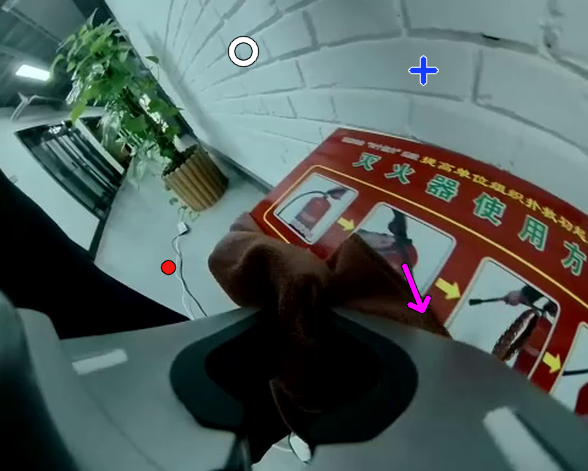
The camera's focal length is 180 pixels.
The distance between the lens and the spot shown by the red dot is 1.145m.
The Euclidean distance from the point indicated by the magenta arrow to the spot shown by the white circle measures 0.489m.
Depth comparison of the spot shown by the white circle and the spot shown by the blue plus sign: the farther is the spot shown by the white circle.
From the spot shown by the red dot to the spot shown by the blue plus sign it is 1.483m.
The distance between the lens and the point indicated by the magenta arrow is 0.089m.
